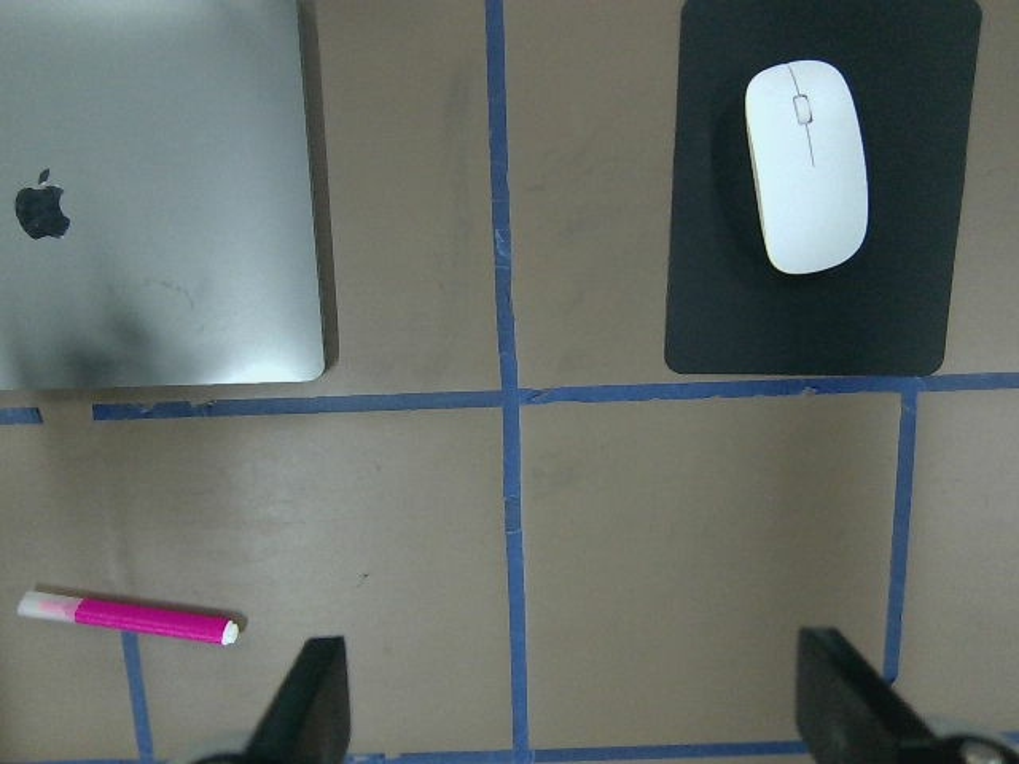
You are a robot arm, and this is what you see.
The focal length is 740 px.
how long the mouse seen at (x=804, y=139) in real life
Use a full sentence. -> Tip to tip, the mouse seen at (x=804, y=139) measures about 4.4 in.
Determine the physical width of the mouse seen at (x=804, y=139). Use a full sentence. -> The mouse seen at (x=804, y=139) is roughly 2.3 in across.
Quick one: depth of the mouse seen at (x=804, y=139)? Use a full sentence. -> From the viewpoint of this photo, the mouse seen at (x=804, y=139) is 15.4 in away.
